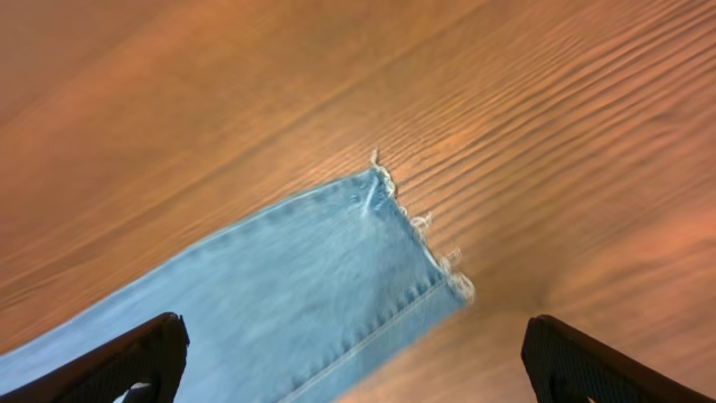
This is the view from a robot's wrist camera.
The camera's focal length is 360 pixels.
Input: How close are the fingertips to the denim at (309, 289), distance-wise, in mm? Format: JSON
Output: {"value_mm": 187}
